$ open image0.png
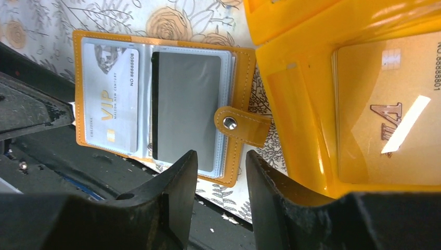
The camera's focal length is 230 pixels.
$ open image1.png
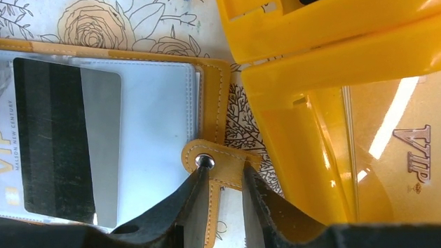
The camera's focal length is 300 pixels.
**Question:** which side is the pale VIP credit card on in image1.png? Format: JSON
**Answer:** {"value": "right"}

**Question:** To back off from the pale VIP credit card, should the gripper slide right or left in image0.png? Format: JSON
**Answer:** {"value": "right"}

